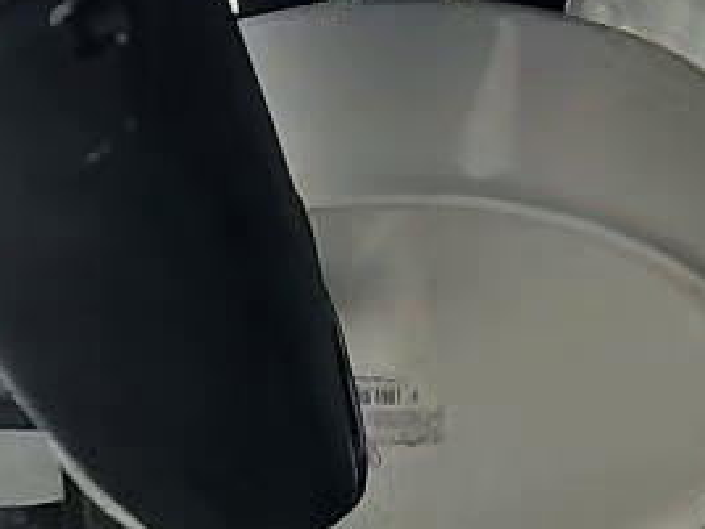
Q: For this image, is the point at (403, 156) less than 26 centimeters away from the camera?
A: yes
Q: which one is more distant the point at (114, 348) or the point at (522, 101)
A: point at (522, 101)
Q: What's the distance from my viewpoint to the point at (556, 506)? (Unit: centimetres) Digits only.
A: 20
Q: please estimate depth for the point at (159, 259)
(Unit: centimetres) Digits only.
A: 6
